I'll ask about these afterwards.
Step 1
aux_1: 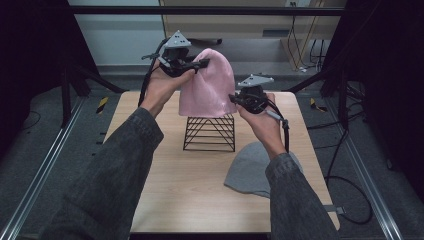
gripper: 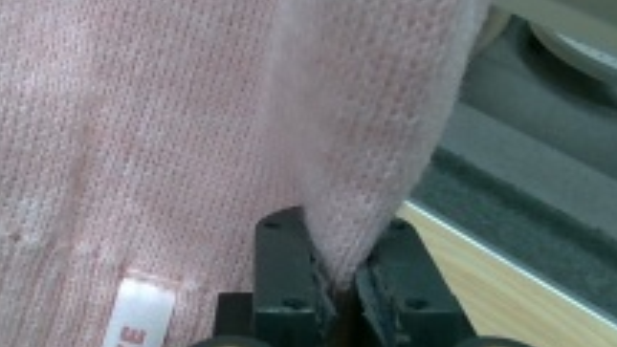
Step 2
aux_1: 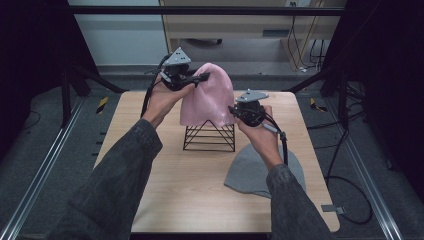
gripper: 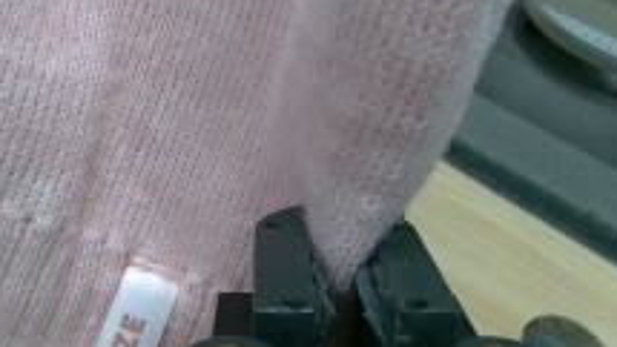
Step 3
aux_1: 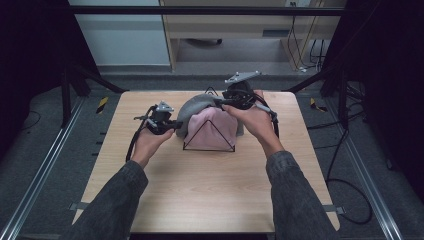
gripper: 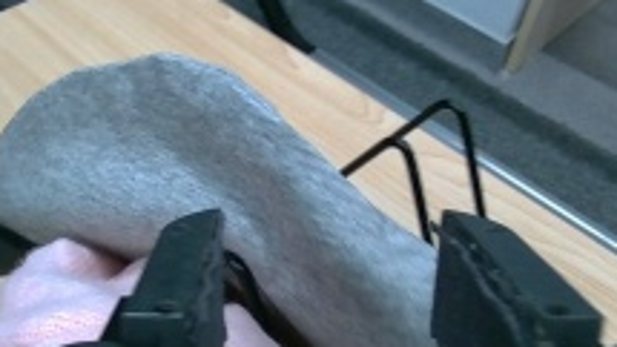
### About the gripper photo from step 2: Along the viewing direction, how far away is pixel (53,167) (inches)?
4.9 in, roughly.

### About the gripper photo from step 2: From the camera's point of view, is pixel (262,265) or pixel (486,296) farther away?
Pixel (486,296) is further.

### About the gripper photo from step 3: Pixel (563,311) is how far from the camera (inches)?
Maybe 2.9 in.

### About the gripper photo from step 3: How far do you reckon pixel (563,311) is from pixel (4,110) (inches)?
Roughly 17.3 in.

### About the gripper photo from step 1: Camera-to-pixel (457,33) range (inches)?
About 3.3 in.

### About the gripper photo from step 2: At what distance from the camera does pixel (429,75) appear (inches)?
Estimated at 3.4 in.

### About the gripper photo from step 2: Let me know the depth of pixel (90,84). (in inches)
4.9 in, roughly.

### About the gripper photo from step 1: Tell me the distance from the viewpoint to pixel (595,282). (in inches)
Approximately 47.8 in.

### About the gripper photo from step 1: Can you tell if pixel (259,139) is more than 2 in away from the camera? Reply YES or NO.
YES

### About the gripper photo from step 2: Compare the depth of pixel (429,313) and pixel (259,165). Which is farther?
That would be pixel (259,165).

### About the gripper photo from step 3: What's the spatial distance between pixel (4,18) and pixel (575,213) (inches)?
Roughly 40.7 in in a straight line.

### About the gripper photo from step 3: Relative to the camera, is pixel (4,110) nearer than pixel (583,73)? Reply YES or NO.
YES

